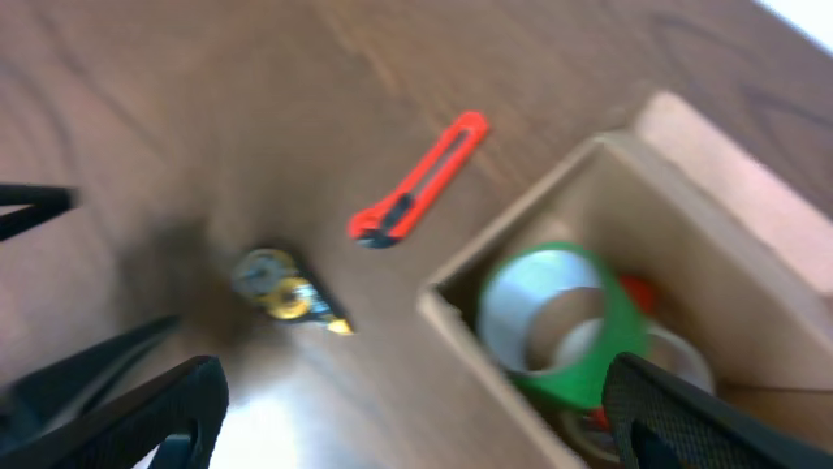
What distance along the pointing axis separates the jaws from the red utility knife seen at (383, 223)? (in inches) 8.9
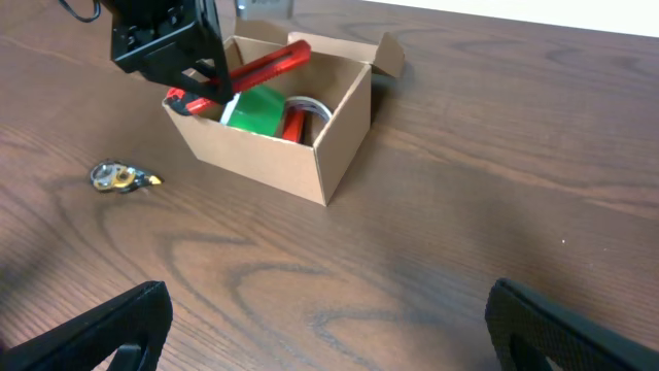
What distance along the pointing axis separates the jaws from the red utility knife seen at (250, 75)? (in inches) 9.6
